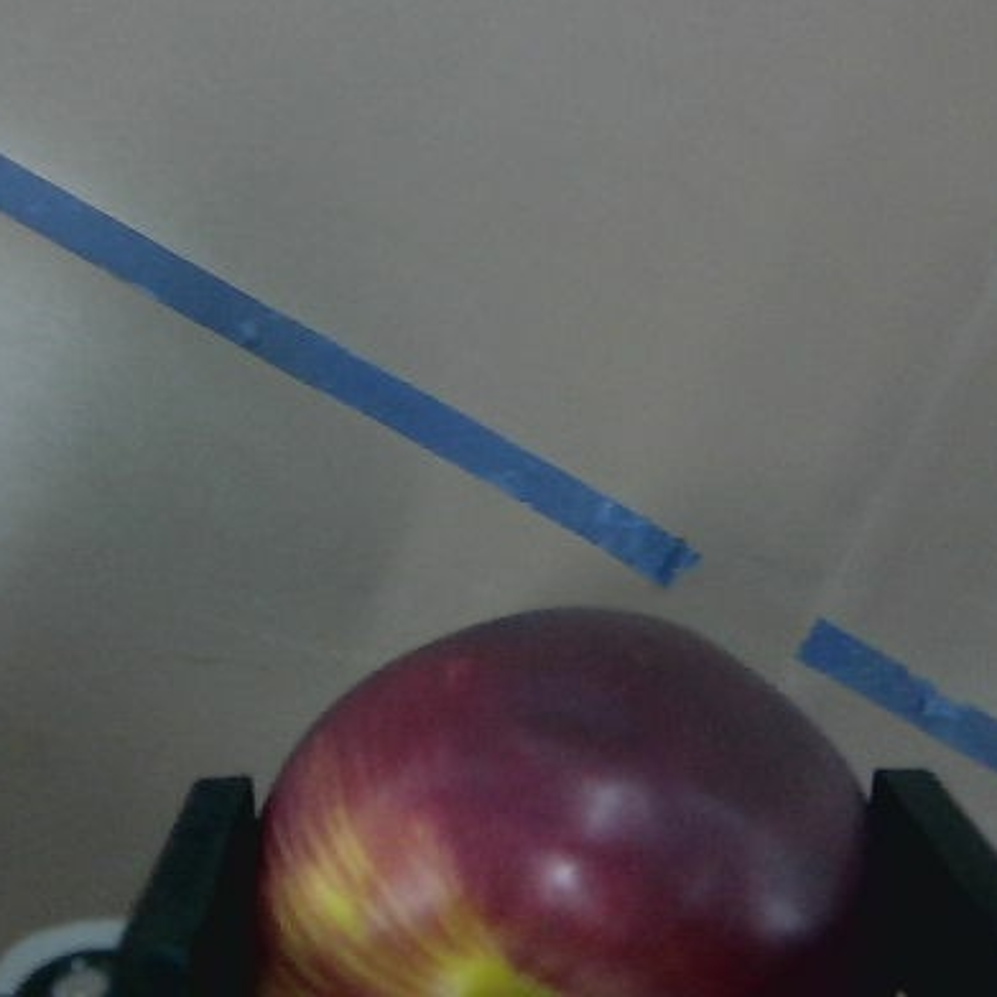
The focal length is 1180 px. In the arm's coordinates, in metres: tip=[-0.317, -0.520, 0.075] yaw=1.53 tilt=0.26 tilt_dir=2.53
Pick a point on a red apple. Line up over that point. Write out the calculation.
Red apple: at (564, 804)
Where the gripper would land: (557, 813)
Offset right in the image ≈ -0.004 m
Offset up in the image ≈ 0.007 m
Image right, in the arm's axes = (cos(yaw), sin(yaw)) = (cos(1.53), sin(1.53)) = (0.041, 0.999)
Image up, in the arm's axes = (-sin(yaw), cos(yaw)) = (-0.999, 0.041)
Move = offset right × image right + offset up × image up = -0.004 × (0.041, 0.999) + 0.007 × (-0.999, 0.041) = (-0.007, -0.004) m
New position = tip + move = (-0.317, -0.520) + (-0.007, -0.004) = (-0.324, -0.524) m
Length of the move = √((-0.007)² + (-0.004)²) = 0.008 m
Lined up to begin with (within 0.02 m)? 0.008 < 0.02, so yes
